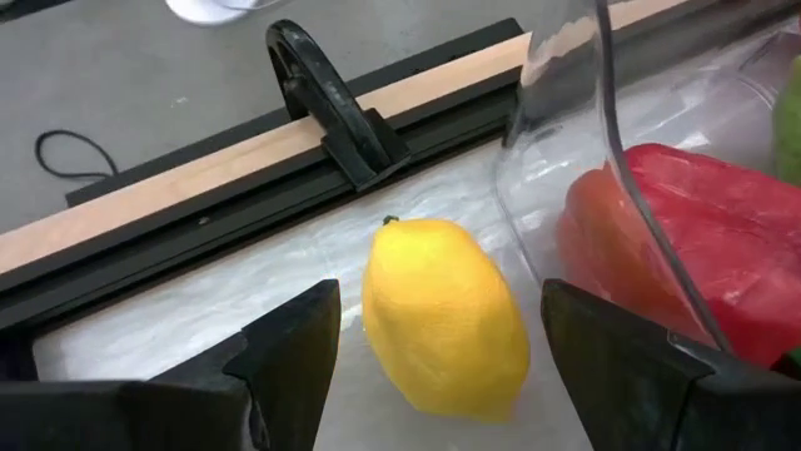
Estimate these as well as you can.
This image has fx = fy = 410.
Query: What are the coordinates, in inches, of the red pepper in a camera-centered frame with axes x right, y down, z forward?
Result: [3.2, 0.1, 4.3]
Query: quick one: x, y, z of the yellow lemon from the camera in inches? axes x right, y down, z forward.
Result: [0.4, 0.9, 4.3]
